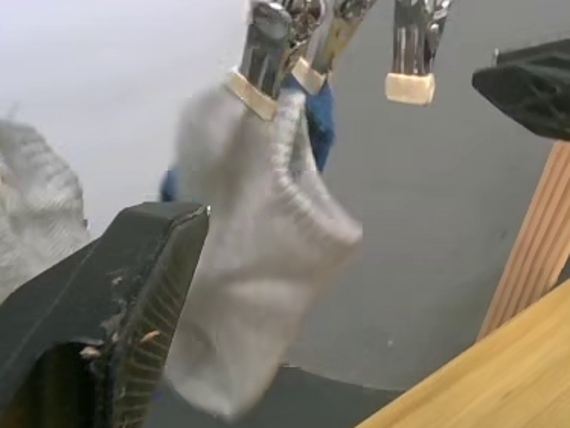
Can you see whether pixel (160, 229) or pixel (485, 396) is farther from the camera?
pixel (485, 396)

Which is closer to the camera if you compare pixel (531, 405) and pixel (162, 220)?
pixel (162, 220)

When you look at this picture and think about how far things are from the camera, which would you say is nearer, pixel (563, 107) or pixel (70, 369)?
pixel (70, 369)

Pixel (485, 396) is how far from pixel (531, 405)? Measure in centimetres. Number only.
3.1

